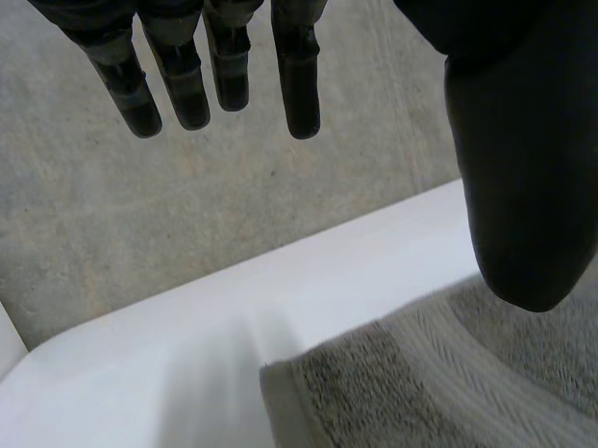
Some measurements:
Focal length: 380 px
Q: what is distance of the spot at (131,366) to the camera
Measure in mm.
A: around 332 millimetres
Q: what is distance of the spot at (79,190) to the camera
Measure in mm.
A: around 457 millimetres
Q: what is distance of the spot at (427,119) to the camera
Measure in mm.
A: around 560 millimetres
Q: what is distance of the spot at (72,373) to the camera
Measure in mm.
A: around 352 millimetres
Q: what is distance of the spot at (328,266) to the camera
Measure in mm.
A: around 412 millimetres
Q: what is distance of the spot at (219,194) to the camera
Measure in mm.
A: around 500 millimetres
